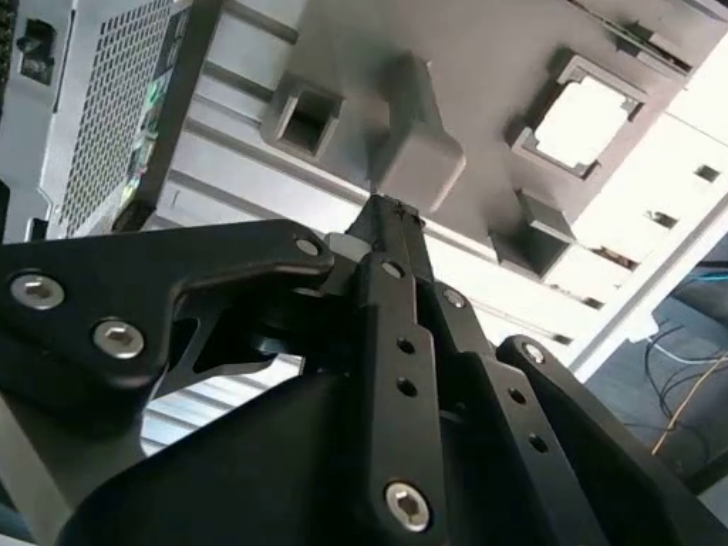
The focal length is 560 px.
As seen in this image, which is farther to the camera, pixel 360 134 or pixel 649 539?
pixel 360 134

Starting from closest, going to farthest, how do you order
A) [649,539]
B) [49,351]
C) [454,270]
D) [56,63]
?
[49,351] < [649,539] < [56,63] < [454,270]

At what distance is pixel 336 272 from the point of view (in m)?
0.119

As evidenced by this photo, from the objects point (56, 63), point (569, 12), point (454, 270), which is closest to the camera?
point (56, 63)

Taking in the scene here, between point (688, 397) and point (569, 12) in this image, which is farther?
point (688, 397)

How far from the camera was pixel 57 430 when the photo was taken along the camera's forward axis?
6.7 cm

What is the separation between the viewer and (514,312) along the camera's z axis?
0.437 metres

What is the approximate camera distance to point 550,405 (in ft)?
0.360

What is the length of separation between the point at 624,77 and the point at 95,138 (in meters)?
0.292

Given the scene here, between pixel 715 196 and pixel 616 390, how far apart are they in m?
1.373

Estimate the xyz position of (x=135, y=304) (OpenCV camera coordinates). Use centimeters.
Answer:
(-3.2, 0.4, 7.7)

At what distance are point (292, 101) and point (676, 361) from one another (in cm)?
156.8

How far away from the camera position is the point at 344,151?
0.361m

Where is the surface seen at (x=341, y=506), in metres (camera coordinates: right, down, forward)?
(-0.003, 0.027, 0.065)

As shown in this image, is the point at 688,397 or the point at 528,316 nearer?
the point at 528,316

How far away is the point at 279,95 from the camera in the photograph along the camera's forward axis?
1.127ft

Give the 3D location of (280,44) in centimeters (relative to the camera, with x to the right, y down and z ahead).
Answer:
(-5.0, -13.6, 33.1)

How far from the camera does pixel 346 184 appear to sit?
382 millimetres

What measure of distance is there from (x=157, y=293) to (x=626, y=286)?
0.411 metres

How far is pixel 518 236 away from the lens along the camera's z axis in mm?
392

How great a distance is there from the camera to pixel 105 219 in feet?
1.032

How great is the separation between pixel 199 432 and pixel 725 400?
1907mm

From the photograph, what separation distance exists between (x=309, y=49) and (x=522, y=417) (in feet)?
0.949
